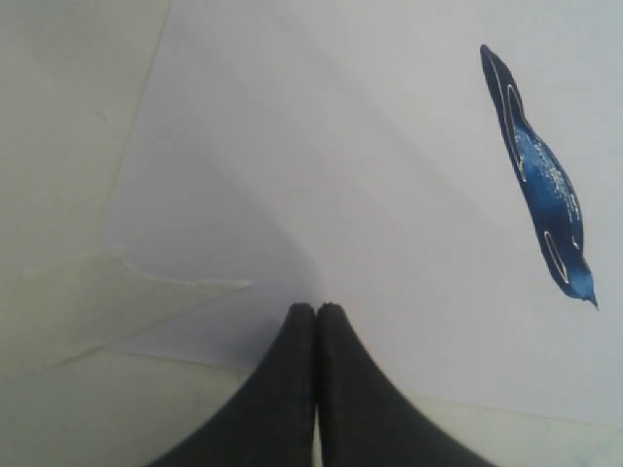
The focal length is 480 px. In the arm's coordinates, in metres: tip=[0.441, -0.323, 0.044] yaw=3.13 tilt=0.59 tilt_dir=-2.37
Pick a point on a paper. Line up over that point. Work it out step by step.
Paper: at (316, 160)
Where the gripper would land: (291, 327)
Offset right in the picture: about 0.007 m
Offset up in the picture: about 0.047 m
Picture right, in the arm's axes = (cos(yaw), sin(yaw)) = (cos(3.13), sin(3.13)) = (-1.000, 0.012)
Picture up, in the arm's axes = (-sin(yaw), cos(yaw)) = (-0.012, -1.000)
Move = offset right * picture right + offset up * picture up = 0.007 * (-1.000, 0.012) + 0.047 * (-0.012, -1.000) = (-0.008, -0.047) m
Goal = tip + move = (0.441, -0.323) + (-0.008, -0.047) = (0.433, -0.370) m
Distance to move = sqrt((-0.008)^2 + (-0.047)^2) = 0.048 m
Lined up to begin with (within 0.02 m)? 0.048 >= 0.02, so no
